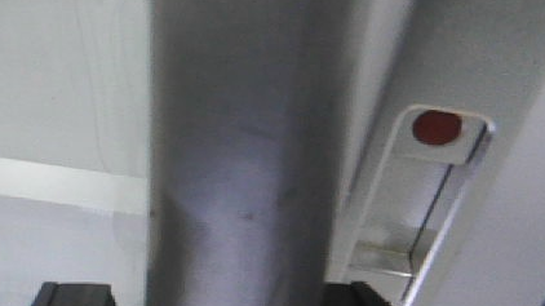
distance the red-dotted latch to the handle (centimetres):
14
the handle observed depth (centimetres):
7
